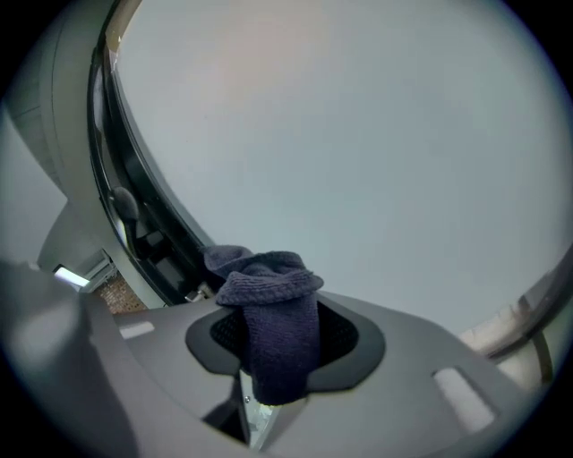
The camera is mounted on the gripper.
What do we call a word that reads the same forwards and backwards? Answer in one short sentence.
It is called a palindrome.
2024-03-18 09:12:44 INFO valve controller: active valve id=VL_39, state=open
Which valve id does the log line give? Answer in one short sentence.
The valve id is VL_39.
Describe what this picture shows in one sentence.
A wide-angle view from a gripper shows its jaws holding a dark blue piece of fabric in front of a large, pale, smooth surface with a dark curved edge on the left.
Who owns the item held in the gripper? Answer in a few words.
The photo can't tell.
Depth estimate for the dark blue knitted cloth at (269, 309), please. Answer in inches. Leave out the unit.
2.9
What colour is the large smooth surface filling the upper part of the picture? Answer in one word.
Grey
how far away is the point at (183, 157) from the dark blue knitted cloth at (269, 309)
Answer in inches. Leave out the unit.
5.6
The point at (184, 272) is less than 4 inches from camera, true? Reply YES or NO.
NO
